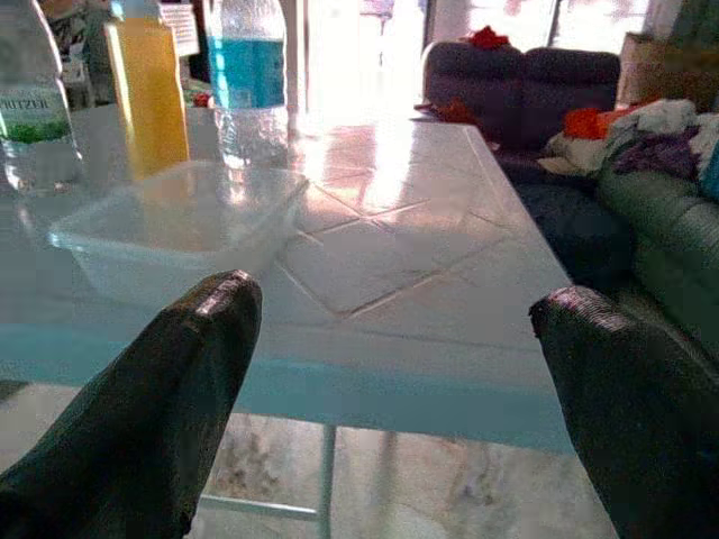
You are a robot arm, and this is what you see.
Prompt: Is the distance from the camera to the green label at (32,108) smaller than the distance from the camera to the spot at (81,276)?
Response: no

Prompt: What depth does the camera see the orange drink bottle at (147,96) at, in metres?
Response: 0.386

Prompt: Tell me the distance from the viewpoint to the spot at (142,285). [metres]
Response: 0.251

Prompt: How far off is the green label at (32,108) from the orange drink bottle at (147,96), in metres?
Response: 0.098

Prompt: In this image, which is closer: the spot at (296,402) or the spot at (69,279)?
Response: spot at (296,402)

Prompt: The spot at (433,457) and the spot at (235,135): which is further from the camera?
Response: spot at (433,457)

Prompt: What's the depth of the spot at (634,511) in this frame, in metres?
Response: 0.070

